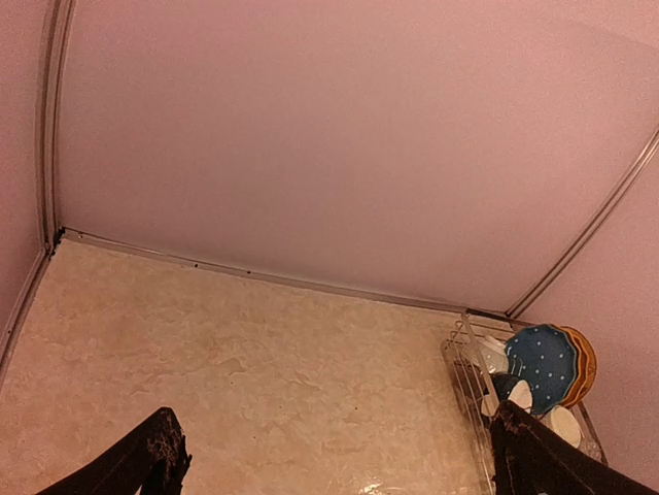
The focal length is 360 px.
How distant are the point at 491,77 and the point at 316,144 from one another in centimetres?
31.6

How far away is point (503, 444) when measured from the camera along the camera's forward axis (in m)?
0.084

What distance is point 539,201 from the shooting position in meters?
0.725

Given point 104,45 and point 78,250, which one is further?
point 78,250

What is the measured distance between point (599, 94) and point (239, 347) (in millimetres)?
841

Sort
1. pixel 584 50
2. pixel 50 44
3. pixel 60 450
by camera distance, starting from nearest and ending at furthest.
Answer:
pixel 60 450
pixel 50 44
pixel 584 50

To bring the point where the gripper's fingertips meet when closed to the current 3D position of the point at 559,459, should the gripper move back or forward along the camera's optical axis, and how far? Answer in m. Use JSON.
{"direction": "back", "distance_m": 0.036}

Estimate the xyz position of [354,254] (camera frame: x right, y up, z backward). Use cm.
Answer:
(4.8, -1.2, -72.9)

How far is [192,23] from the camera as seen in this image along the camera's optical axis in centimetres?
39.5

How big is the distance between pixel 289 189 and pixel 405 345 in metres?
0.382

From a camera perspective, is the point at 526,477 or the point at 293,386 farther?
the point at 293,386

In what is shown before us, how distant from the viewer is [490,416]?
0.549m

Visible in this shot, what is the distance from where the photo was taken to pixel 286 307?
0.656 m

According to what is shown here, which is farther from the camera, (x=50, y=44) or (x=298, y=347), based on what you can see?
(x=298, y=347)

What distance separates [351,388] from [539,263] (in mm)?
640

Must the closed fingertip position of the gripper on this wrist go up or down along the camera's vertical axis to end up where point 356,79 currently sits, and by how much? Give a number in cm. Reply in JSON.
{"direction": "up", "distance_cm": 29.8}

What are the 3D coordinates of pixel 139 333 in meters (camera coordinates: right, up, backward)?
(-0.285, -0.127, -0.482)

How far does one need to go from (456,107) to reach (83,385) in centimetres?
69.7

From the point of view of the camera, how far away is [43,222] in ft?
1.647

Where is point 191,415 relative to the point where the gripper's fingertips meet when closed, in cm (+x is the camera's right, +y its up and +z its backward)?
(-18.8, -17.2, -33.4)

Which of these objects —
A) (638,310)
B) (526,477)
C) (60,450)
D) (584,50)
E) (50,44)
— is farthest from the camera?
(638,310)

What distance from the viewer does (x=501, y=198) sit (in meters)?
0.701

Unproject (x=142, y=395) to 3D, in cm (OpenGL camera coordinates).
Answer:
(-25.2, -19.6, -41.5)

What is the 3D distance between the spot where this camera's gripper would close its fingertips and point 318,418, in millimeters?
465

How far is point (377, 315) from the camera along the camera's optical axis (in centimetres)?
74.6

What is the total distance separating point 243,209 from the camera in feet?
2.010

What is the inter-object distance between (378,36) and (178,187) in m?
0.389
